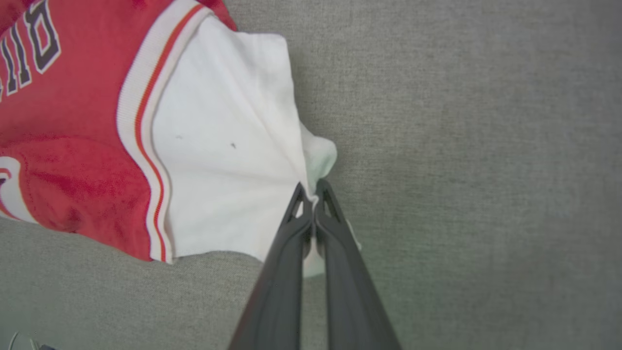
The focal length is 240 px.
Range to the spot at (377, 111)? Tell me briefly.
The spot at (377, 111) appears at a camera distance of 13.2 cm.
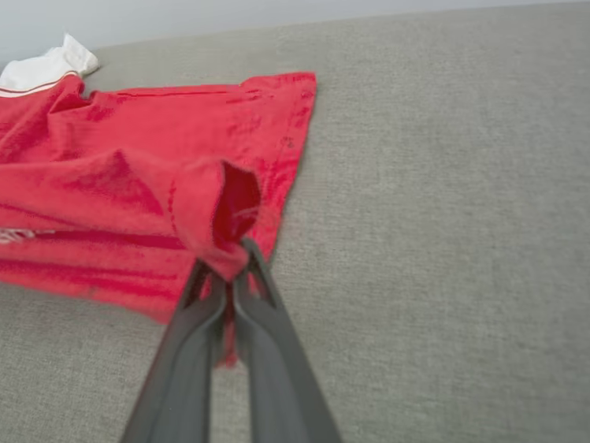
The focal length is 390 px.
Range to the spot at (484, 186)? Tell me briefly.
The spot at (484, 186) appears at a camera distance of 23.4 cm.
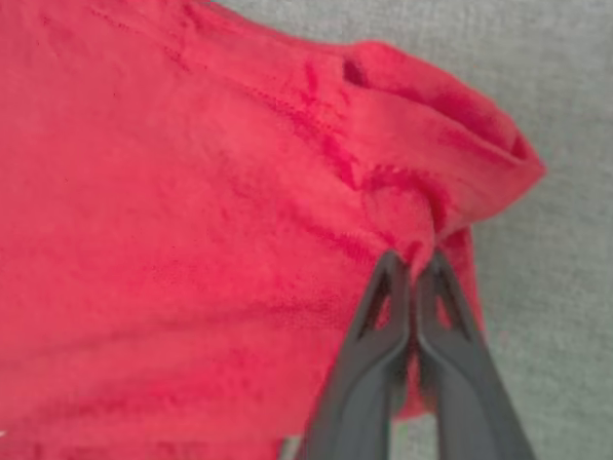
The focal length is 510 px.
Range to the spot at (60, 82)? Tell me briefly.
The spot at (60, 82) appears at a camera distance of 16.9 cm.
